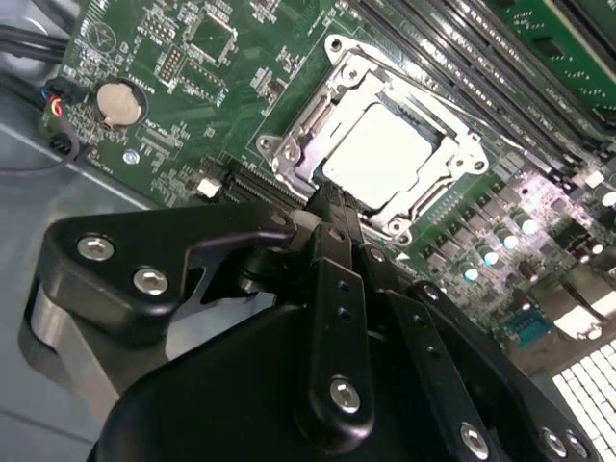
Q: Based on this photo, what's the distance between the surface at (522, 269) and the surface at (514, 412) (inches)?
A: 6.4 inches.
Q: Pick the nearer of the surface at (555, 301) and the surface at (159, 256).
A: The surface at (159, 256).
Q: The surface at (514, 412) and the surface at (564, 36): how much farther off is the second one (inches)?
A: 2.2 inches.
